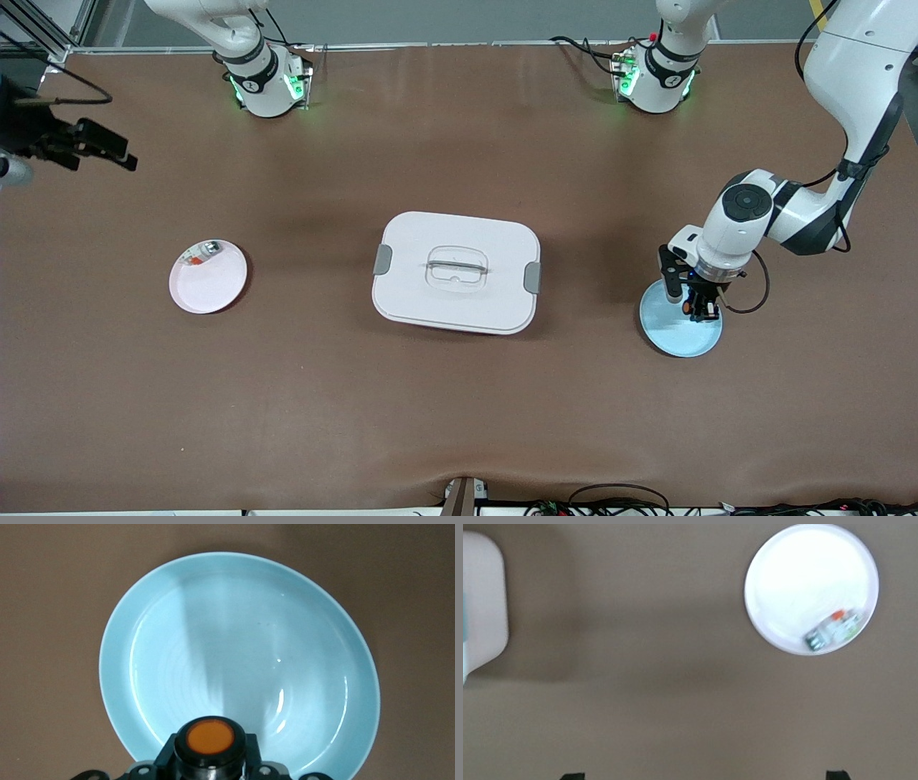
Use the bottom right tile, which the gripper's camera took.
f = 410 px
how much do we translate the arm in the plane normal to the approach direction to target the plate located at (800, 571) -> right 0.109m; up 0.096m
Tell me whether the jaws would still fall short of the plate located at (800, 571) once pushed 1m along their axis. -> no
